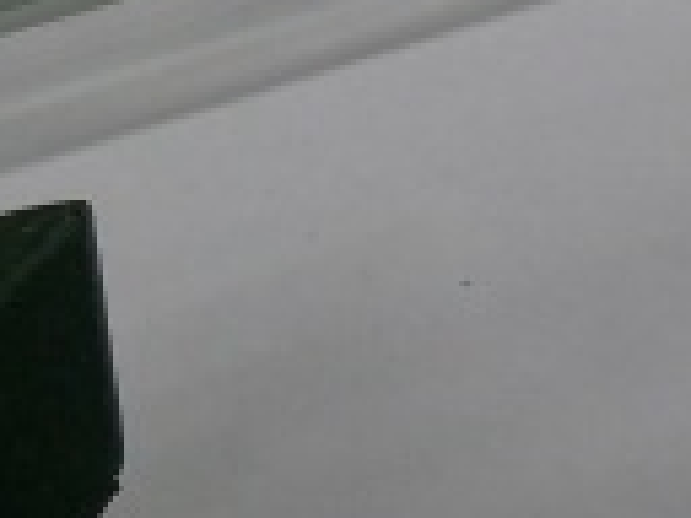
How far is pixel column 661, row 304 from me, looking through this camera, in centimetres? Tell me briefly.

The estimated depth of pixel column 661, row 304 from the camera is 15 cm.

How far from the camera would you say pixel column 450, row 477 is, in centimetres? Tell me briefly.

Pixel column 450, row 477 appears at a camera distance of 14 cm.

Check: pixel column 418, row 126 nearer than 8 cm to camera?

no

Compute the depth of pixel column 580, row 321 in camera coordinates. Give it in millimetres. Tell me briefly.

Seen from the camera, pixel column 580, row 321 lies at a depth of 150 mm.

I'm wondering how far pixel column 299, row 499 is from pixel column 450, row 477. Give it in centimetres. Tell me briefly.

The real-world distance between pixel column 450, row 477 and pixel column 299, row 499 is approximately 2 cm.

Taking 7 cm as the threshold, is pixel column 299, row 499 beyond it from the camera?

yes

